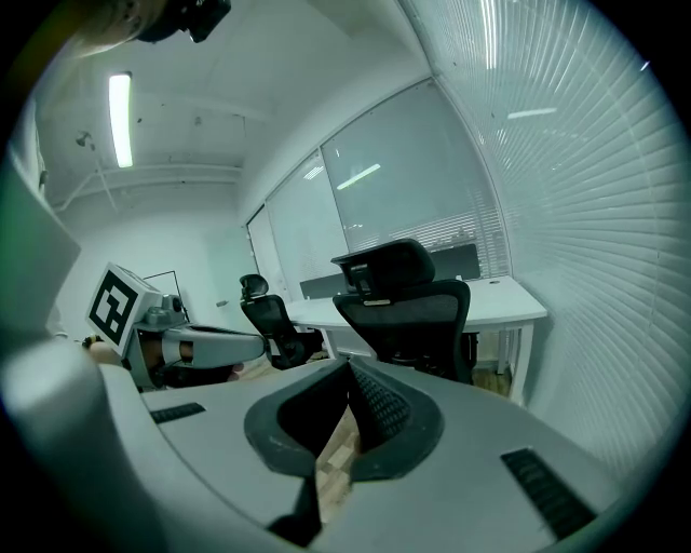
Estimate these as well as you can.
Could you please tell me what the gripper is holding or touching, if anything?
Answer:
The gripper doesn't appear to be holding anything.
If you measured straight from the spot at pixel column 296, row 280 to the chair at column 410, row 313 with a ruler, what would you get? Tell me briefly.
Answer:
They're about 1.9 m apart.
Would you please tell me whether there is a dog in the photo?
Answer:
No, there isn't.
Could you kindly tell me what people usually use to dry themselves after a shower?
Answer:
A towel
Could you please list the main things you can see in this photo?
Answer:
Office chairs, white desk, window blinds, ceiling light, marker cube, gripper
